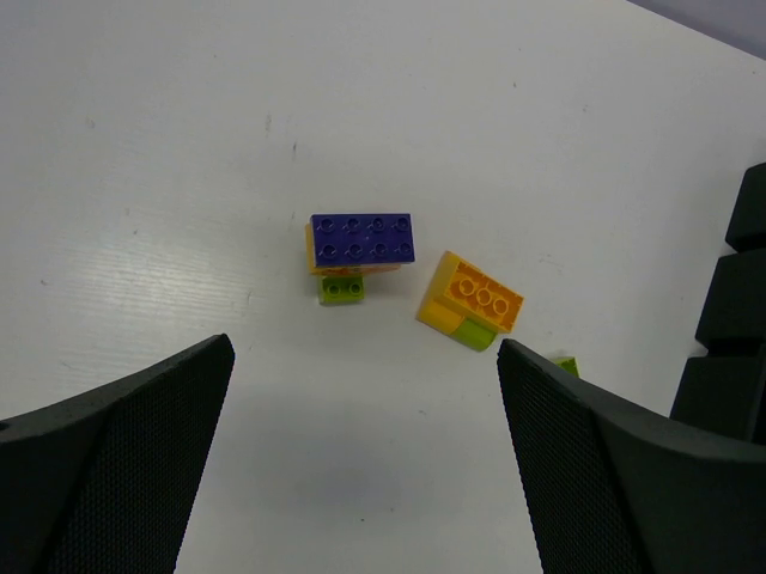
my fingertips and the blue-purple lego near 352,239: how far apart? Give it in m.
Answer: Distance is 0.142 m.
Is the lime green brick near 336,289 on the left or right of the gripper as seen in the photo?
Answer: Going by the photo, left.
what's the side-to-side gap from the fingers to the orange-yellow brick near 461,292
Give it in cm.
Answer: Best guess: 6.4 cm right.
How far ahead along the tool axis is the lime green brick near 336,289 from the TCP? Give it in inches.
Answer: 5.4 in.
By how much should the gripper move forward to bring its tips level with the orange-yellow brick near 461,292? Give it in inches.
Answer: Roughly 5.6 in.
